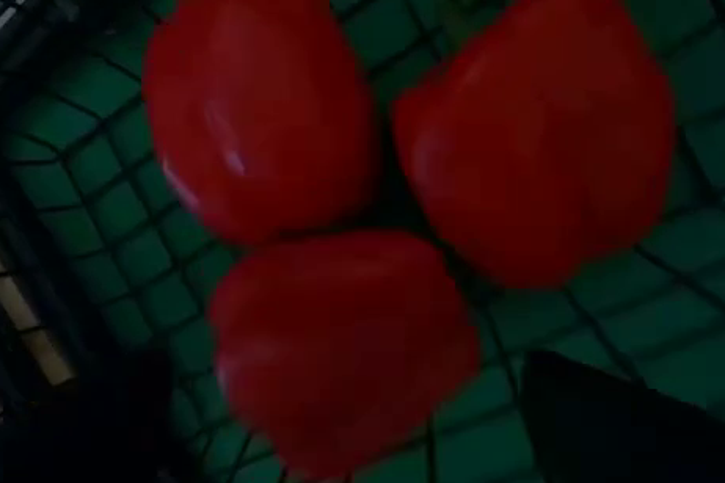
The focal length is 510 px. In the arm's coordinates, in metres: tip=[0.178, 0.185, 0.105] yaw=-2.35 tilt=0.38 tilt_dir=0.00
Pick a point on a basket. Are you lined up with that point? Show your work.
Basket: pixel (678, 314)
Where the gripper would land: (367, 358)
Error right in the image ≈ 0.097 m
Error up in the image ≈ 0.003 m
Image right, in the arm's axes = (cos(yaw), sin(yaw)) = (cos(-2.35), sin(-2.35)) = (-0.703, -0.711)
Image up, in the arm's axes = (-sin(yaw), cos(yaw)) = (0.711, -0.703)
Move = error right × image right + error up × image up = 0.097 × (-0.703, -0.711) + 0.003 × (0.711, -0.703) = (-0.066, -0.071) m
Target = tip + move = (0.178, 0.185) + (-0.066, -0.071) = (0.112, 0.114) m
Length of the move = √((-0.066)² + (-0.071)²) = 0.097 m
Lined up (within 0.02 m)? 0.097 ≥ 0.02, so no
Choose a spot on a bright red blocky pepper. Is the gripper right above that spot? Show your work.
Bright red blocky pepper: pixel (258, 93)
Where the gripper would land: (367, 358)
Error right in the image ≈ -0.031 m
Error up in the image ≈ 0.068 m
Image right, in the arm's axes = (cos(yaw), sin(yaw)) = (cos(-2.35), sin(-2.35)) = (-0.703, -0.711)
Image up, in the arm's axes = (-sin(yaw), cos(yaw)) = (0.711, -0.703)
Move = error right × image right + error up × image up = -0.031 × (-0.703, -0.711) + 0.068 × (0.711, -0.703) = (0.070, -0.026) m
Target = tip + move = (0.178, 0.185) + (0.070, -0.026) = (0.248, 0.159) m
Length of the move = √(0.070² + (-0.026)²) = 0.075 m
Lined up (within 0.02 m)? 0.075 ≥ 0.02, so no
